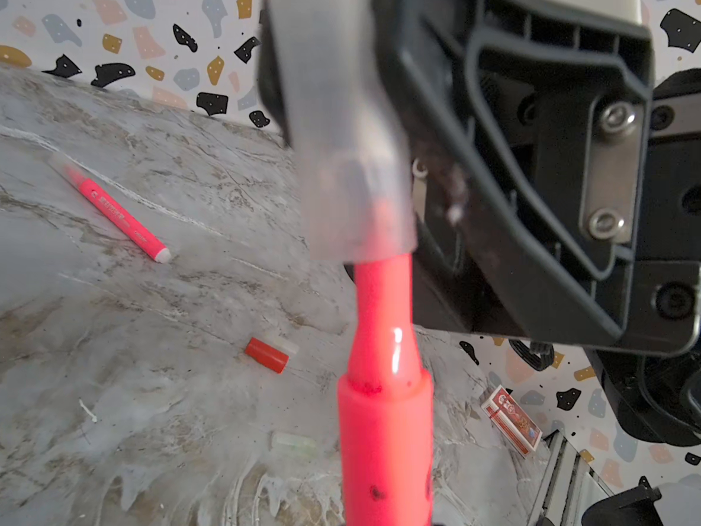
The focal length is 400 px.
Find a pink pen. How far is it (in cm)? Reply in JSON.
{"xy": [91, 190], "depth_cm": 36.7}
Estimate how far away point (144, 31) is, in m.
0.524
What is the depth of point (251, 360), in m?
0.372
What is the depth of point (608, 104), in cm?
8.7
